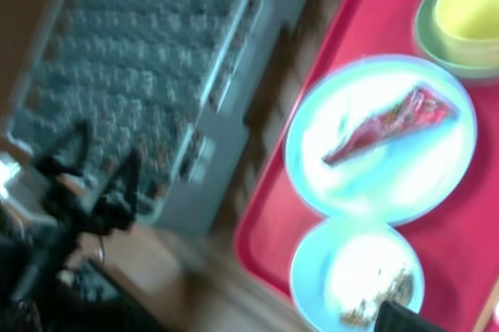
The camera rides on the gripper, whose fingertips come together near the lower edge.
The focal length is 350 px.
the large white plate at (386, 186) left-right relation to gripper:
right
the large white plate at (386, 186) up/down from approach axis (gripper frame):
0.082 m down
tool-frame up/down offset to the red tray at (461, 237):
0.107 m down
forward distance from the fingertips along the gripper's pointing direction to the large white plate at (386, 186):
0.267 m
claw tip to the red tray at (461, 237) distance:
0.332 m
